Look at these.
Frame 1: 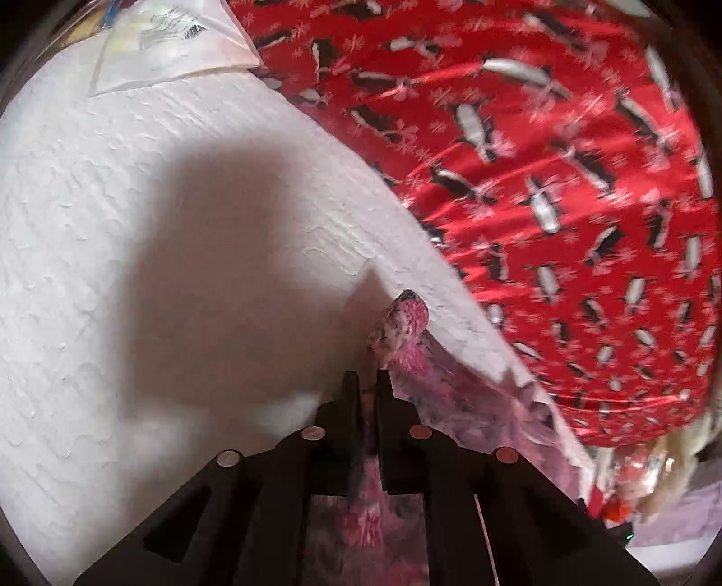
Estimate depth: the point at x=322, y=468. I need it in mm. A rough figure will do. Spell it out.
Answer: seventy-four millimetres
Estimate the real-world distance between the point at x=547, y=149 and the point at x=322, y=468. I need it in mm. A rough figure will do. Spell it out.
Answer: two hundred ten millimetres
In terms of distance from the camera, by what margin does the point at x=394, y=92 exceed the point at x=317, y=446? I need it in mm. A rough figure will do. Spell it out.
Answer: seventy-three millimetres
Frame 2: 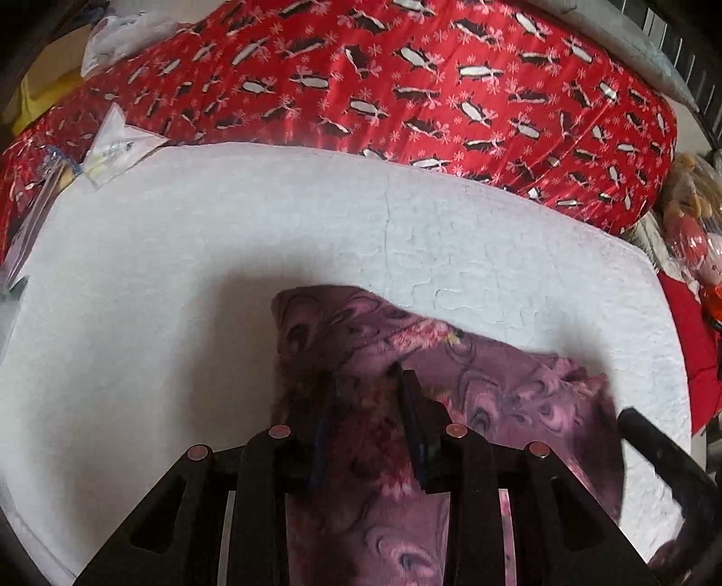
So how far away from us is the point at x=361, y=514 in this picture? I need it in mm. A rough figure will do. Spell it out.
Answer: seventy-eight millimetres
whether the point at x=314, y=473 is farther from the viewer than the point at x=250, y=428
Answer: no
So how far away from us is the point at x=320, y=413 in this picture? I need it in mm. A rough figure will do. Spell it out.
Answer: eighty-six millimetres
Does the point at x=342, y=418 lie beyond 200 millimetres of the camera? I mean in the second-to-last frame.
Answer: no
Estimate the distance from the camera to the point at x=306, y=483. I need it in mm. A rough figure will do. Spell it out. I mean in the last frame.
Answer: sixty-two millimetres
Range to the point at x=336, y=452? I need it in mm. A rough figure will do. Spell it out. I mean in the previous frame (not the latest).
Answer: seventy-nine millimetres
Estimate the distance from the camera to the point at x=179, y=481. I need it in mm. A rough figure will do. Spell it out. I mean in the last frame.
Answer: fifty-two millimetres
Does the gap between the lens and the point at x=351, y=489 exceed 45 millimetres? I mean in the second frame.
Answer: yes
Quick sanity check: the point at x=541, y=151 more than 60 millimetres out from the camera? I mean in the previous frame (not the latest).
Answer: yes
